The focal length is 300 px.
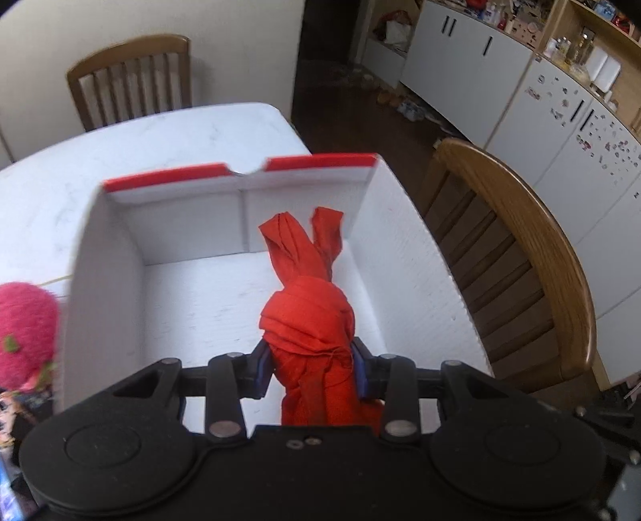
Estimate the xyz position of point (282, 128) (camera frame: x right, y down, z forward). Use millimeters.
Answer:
(-48, -195, 372)

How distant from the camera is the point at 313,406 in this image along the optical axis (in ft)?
0.346

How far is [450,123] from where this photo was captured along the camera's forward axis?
1699 millimetres

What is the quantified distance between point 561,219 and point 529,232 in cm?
117.5

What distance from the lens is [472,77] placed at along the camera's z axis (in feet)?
4.271

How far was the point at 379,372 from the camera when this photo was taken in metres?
0.102

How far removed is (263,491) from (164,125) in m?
0.452

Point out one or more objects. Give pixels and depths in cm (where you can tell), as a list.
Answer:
- knotted red cloth (309, 317): 12.1 cm
- white box (100, 281)
- bench (60, 180)
- pink plush toy (24, 333)

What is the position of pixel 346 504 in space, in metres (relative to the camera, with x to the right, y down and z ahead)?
(0.005, 0.040, 0.039)

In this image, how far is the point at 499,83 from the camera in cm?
115.3

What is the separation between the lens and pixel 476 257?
1.620ft

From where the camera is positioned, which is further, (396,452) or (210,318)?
(210,318)

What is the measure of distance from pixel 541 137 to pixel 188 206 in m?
1.610

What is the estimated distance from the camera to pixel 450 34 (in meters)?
1.278

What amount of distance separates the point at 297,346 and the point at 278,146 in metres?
0.300

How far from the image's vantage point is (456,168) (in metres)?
0.431

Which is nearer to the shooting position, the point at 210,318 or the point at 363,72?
the point at 210,318

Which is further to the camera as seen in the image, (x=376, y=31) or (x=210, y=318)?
(x=376, y=31)
